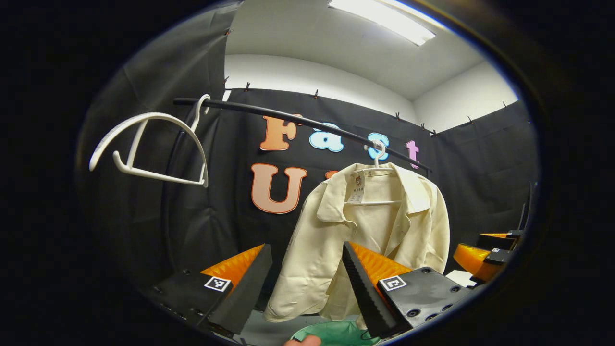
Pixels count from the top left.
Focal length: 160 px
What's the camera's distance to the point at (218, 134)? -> 87.4 cm.
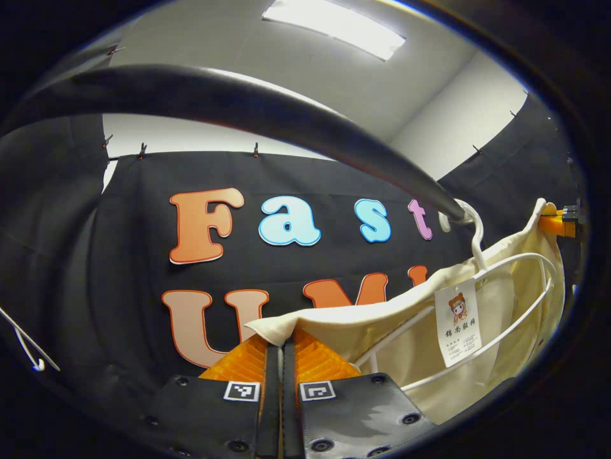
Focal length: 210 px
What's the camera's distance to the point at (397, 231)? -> 89.3 cm.
